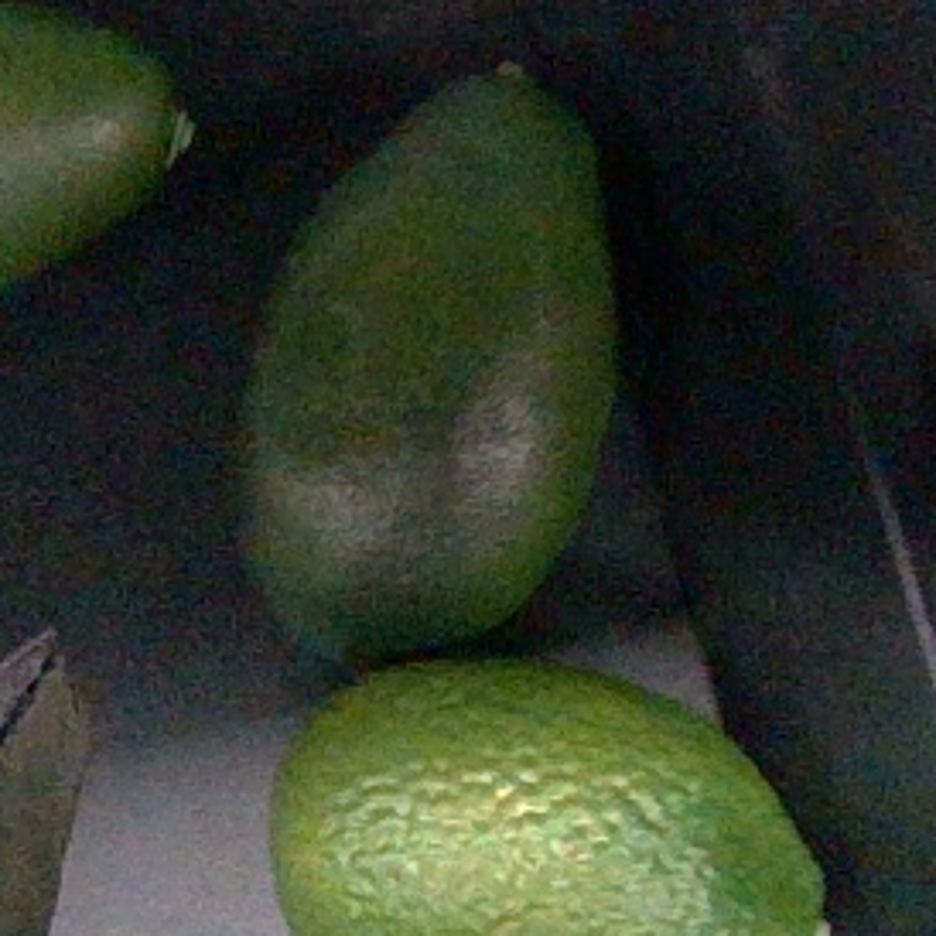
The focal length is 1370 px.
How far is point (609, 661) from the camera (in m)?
0.23
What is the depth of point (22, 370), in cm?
23.9
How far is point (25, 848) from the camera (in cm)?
9.2
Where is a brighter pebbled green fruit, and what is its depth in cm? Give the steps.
Pixel: (551, 862)
Opposite edges: (274, 869), (821, 869)
Size in pixels = 821 - 274 = 547 px
Actual size ~ 7.6 cm
Depth = focal length * actual size / size in pixels = 1370 * 7.6 / 547 = 19.0 cm
